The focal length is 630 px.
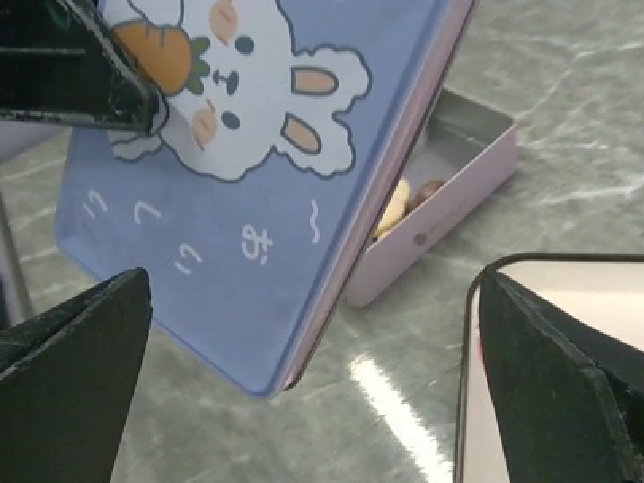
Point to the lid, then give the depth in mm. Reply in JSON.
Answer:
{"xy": [274, 53], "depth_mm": 182}

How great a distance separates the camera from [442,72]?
0.168 metres

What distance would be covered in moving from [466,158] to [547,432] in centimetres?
45.1

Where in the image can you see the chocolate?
(398, 202)

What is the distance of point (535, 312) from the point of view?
4.45 inches

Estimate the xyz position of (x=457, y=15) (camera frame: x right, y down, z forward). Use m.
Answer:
(0.035, -0.059, 0.158)

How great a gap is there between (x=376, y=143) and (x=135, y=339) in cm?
8.2

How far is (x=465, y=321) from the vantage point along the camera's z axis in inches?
16.26

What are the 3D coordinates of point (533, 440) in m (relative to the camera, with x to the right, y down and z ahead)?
(0.036, 0.034, 0.107)

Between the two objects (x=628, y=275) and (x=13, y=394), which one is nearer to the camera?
(x=13, y=394)

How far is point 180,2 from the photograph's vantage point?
0.634ft

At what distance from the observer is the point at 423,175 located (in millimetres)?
530

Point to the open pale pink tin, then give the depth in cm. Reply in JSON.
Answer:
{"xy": [465, 173], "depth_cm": 45.7}

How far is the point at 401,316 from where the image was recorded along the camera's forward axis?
447mm

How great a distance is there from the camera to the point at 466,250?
1.545 feet

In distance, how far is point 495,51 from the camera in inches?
24.34

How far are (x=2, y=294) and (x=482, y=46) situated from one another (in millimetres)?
514

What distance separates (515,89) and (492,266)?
0.223 metres

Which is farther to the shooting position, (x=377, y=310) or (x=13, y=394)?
(x=377, y=310)

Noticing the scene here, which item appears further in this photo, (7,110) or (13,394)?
(7,110)
